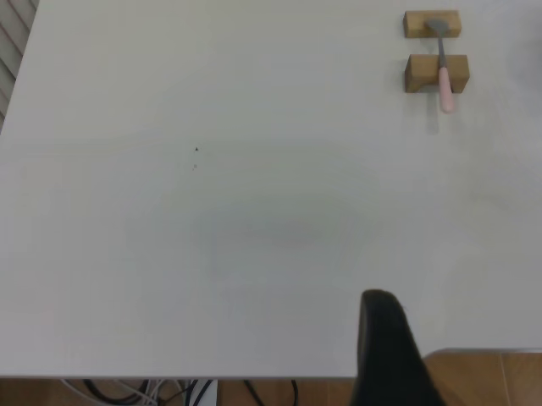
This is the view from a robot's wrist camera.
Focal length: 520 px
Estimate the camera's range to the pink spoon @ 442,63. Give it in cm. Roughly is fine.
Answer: 54 cm.
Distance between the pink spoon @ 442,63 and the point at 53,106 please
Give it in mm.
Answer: 423 mm.
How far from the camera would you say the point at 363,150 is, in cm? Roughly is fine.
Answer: 55 cm.
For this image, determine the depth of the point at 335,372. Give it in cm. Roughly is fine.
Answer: 45 cm.
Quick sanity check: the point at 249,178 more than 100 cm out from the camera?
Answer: No.
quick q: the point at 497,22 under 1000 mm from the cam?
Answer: Yes.
